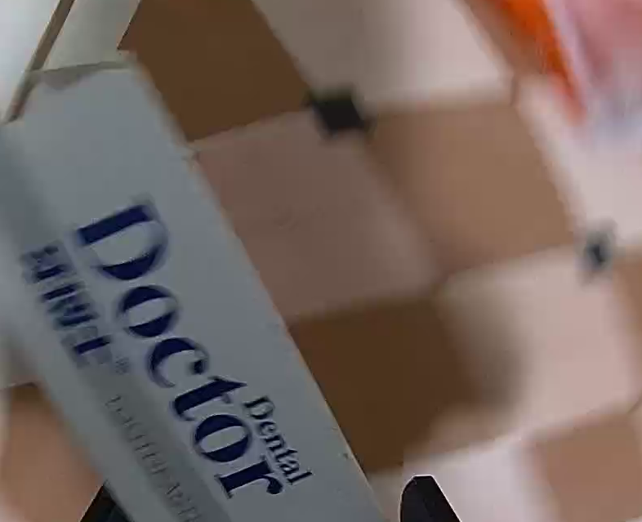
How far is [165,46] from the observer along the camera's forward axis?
3.69 inches

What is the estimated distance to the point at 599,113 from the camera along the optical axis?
0.10m

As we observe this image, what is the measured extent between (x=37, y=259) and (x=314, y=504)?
0.06 m

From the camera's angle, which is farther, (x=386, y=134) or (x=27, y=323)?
(x=386, y=134)

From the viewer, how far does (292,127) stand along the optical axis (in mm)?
96

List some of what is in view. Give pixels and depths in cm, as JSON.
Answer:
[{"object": "long white toothpaste box", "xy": [192, 389], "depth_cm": 7.8}]

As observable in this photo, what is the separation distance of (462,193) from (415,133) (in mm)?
15

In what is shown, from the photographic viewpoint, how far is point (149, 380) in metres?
0.07

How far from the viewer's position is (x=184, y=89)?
0.10 m

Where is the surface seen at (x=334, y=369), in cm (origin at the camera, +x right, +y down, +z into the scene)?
(0.3, 2.2, 10.1)

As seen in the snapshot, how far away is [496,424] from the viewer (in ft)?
0.34

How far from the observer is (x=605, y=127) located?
10.2 centimetres

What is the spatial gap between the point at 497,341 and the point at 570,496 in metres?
0.05

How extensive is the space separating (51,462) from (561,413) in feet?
0.40

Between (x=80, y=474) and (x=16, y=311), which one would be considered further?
(x=80, y=474)

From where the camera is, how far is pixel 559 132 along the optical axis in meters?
0.10

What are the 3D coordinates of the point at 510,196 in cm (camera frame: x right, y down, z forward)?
(4.0, -1.5, 10.0)
